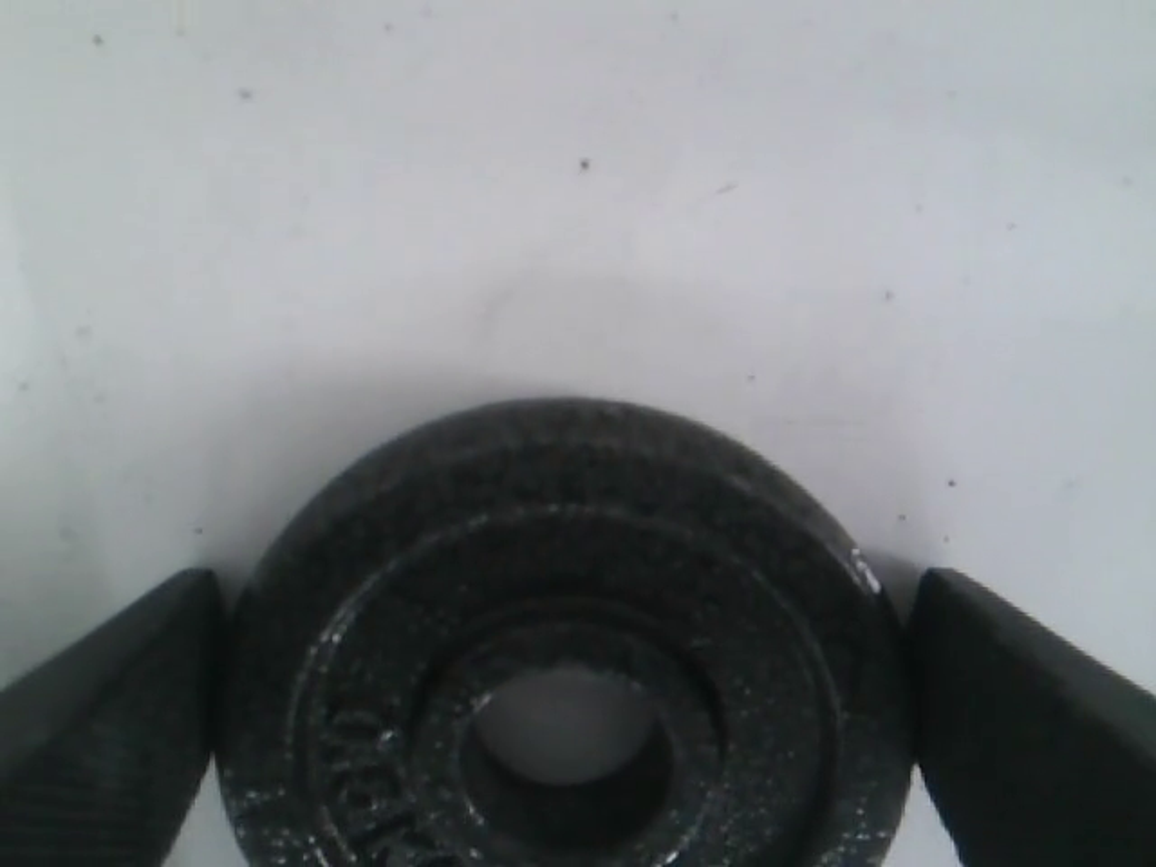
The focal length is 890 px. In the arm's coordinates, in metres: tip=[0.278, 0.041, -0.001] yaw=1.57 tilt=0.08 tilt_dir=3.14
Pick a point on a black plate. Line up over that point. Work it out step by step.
Black plate: at (562, 544)
Where the gripper would land: (570, 628)
Gap right in the picture: about -0.001 m
Gap up in the picture: about 0.019 m
Picture right, in the arm's axes = (cos(yaw), sin(yaw)) = (cos(1.57), sin(1.57)) = (0.001, 1.000)
Picture up, in the arm's axes = (-sin(yaw), cos(yaw)) = (-1.000, 0.001)
Move = gap right * picture right + gap up * picture up = -0.001 * (0.001, 1.000) + 0.019 * (-1.000, 0.001) = (-0.019, -0.001) m
New position = tip + move = (0.278, 0.041) + (-0.019, -0.001) = (0.259, 0.040) m
Distance to move = sqrt((-0.019)^2 + (-0.001)^2) = 0.019 m
Lined up before the move (within 0.02 m)? 0.019 < 0.02, so yes
